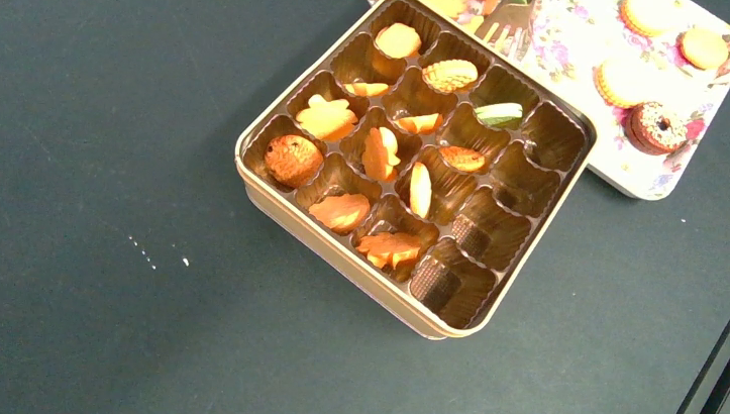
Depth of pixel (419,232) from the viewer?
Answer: 277 mm
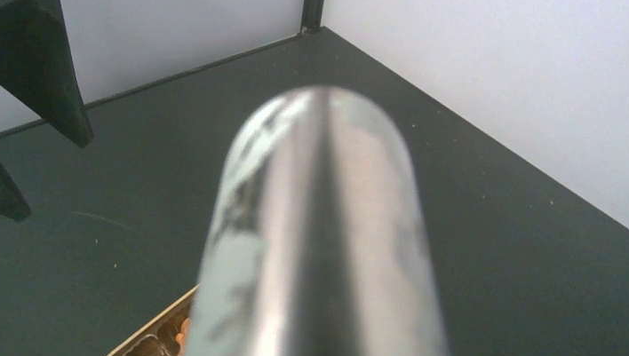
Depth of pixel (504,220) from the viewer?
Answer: 480 mm
